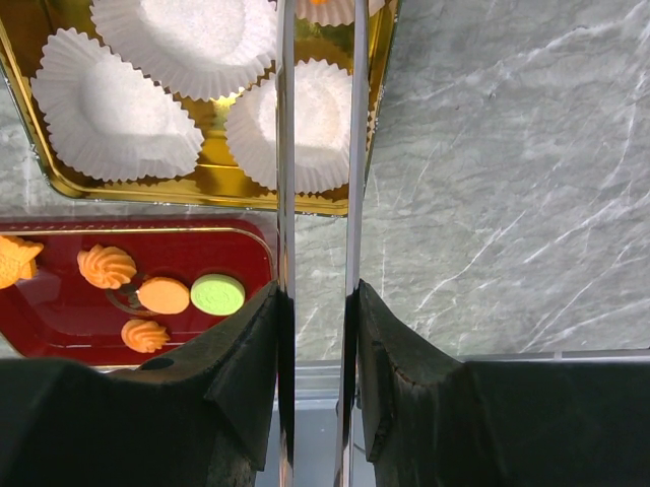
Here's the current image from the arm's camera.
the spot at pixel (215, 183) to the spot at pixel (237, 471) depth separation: 164 mm.
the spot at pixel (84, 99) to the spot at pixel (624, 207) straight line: 380 mm.
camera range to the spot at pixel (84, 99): 223 mm.
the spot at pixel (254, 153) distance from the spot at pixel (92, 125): 96 mm.
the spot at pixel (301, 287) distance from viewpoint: 348 mm.
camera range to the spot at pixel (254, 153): 239 mm.
